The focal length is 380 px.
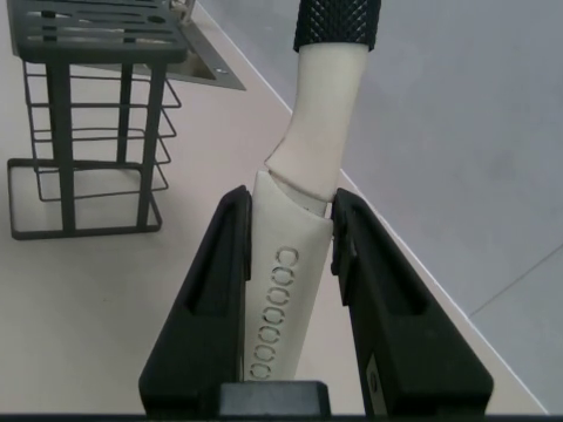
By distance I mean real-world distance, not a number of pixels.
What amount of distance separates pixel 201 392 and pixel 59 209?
407 millimetres

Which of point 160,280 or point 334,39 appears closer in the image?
point 334,39

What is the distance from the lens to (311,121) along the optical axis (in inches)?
4.08

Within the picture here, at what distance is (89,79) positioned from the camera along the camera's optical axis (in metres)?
0.597

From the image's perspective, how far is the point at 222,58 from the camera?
814mm

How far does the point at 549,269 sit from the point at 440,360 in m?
0.515

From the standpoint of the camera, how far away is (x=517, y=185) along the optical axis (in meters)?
0.506

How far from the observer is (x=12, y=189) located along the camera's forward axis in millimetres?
402

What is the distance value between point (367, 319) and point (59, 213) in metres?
0.403

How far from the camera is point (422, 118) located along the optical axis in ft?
2.016

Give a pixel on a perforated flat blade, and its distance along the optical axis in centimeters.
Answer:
(283, 287), 11.9 centimeters

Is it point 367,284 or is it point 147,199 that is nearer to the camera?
point 367,284

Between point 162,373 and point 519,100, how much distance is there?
56.1 cm

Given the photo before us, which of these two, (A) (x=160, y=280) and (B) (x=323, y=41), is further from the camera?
(A) (x=160, y=280)

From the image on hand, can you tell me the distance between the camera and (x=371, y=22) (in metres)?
0.098

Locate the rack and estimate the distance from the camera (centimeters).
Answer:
(93, 129), 51.3 centimeters

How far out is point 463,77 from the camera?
552mm

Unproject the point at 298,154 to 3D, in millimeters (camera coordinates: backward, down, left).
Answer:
(-106, -16, -4)

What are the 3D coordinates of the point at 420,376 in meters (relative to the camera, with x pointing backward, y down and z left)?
(-0.066, 0.028, -0.023)
